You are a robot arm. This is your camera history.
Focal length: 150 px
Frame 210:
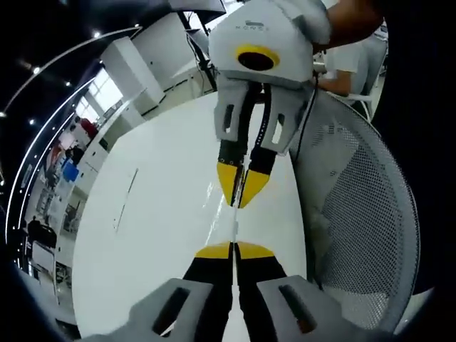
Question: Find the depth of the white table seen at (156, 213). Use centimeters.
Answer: 38.1 cm

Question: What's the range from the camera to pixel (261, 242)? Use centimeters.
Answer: 25.7 cm

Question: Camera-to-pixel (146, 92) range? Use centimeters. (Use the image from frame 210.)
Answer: 290.6 cm

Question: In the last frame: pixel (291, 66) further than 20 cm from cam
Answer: no

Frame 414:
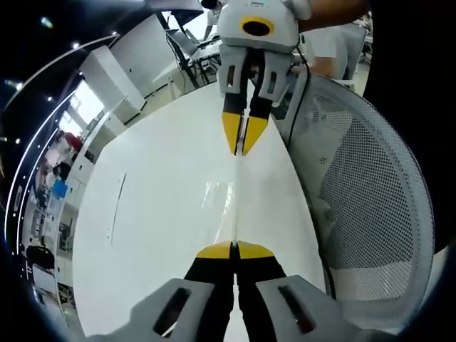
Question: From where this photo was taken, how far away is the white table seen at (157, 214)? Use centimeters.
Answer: 34.9 cm

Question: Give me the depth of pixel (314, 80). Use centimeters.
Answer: 21.3 cm

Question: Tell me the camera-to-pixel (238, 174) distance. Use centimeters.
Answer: 33.2 cm

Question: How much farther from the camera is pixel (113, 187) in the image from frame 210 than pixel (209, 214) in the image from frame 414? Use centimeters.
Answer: 26.9 cm

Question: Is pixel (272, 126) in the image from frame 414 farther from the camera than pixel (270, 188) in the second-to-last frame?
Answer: yes

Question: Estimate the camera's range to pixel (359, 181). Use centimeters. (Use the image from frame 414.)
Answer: 16.7 cm

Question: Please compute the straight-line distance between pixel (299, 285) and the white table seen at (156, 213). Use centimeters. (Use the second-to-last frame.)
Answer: 41.9 cm

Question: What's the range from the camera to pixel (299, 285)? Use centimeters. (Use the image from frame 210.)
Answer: 5.0 cm

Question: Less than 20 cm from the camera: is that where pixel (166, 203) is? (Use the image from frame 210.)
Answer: no

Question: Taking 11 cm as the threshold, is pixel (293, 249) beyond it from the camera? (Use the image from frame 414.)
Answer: yes

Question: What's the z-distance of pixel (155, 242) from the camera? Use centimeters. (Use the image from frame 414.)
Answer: 30.5 cm

